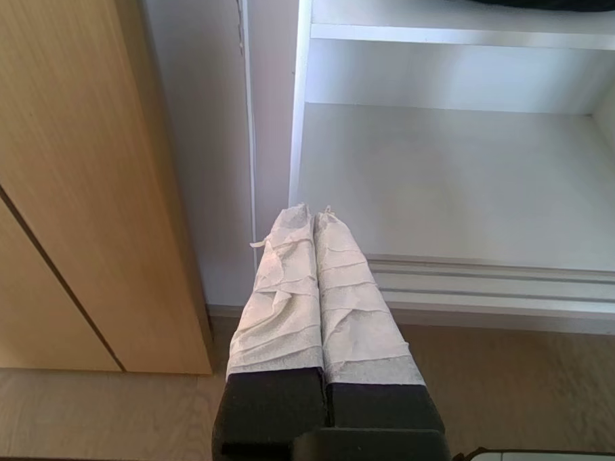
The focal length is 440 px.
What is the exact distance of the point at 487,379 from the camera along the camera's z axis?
81.3 centimetres

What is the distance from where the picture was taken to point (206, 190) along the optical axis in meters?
0.54

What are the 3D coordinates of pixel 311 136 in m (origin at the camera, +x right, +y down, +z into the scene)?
(0.008, -0.226, 1.070)

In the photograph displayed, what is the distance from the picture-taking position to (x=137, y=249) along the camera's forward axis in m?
0.46

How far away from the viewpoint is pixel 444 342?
0.85 m

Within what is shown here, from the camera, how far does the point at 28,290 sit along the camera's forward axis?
511mm

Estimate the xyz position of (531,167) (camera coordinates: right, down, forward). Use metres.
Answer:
(0.518, -0.146, 1.072)

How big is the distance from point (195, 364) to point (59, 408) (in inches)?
9.82

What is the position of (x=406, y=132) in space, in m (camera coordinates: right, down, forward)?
(0.243, -0.243, 1.120)

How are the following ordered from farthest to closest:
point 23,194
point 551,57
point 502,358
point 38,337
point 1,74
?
point 551,57, point 502,358, point 38,337, point 23,194, point 1,74

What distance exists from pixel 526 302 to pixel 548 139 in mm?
502

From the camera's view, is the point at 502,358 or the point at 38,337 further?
the point at 502,358

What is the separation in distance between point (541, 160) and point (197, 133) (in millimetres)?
911

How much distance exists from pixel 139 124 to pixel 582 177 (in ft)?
3.46

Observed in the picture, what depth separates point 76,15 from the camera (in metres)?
0.26

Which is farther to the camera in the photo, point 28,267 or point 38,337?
point 38,337

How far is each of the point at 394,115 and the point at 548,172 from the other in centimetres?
38.2

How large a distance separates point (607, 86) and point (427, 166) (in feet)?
1.68

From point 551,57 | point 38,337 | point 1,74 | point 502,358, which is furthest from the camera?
point 551,57

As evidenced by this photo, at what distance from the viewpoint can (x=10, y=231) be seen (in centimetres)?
42.3

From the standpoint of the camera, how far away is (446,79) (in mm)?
1123

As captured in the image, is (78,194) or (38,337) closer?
(78,194)

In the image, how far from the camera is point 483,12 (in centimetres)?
55.1
